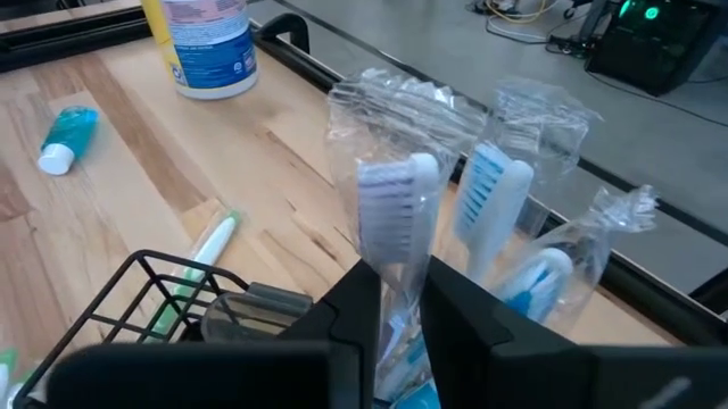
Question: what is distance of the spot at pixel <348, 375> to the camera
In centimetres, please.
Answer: 4.9cm

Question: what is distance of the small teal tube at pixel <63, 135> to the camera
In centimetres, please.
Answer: 36.8cm

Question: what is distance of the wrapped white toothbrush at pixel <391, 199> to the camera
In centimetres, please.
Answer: 8.5cm

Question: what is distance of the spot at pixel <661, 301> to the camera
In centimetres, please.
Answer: 27.2cm

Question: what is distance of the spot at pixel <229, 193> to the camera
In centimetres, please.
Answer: 34.8cm

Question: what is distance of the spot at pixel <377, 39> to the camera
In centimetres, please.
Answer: 262.3cm

